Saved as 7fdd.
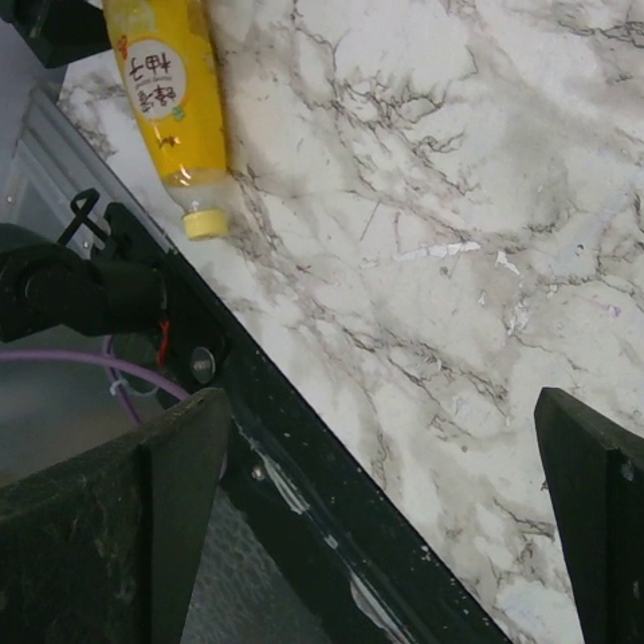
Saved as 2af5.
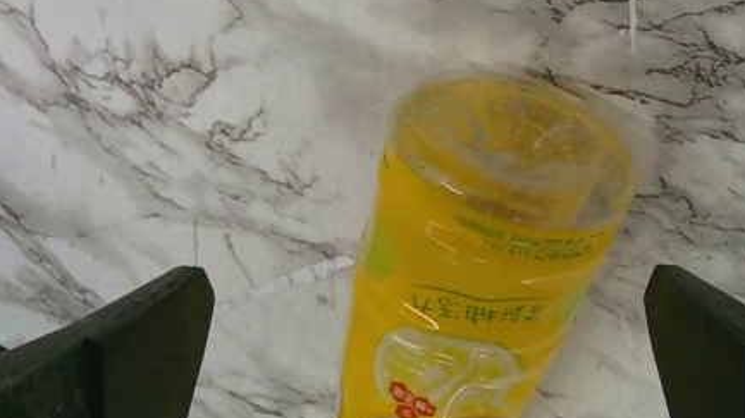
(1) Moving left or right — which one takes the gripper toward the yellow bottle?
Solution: right
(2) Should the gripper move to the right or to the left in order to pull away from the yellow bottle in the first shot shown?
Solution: right
